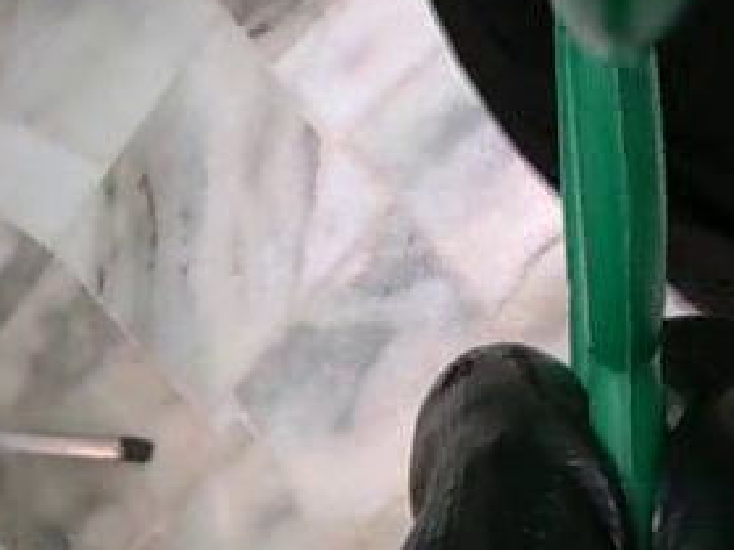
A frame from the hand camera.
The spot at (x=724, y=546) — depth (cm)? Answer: 6.2 centimeters.
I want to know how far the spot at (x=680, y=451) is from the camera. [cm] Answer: 7.2 centimeters.
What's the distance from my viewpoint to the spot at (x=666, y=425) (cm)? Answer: 7.5 centimeters.
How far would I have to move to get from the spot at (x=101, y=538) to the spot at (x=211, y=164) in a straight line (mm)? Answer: 399 millimeters.
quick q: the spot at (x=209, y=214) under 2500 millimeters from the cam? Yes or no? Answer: Yes.
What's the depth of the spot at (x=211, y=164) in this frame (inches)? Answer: 43.6 inches.
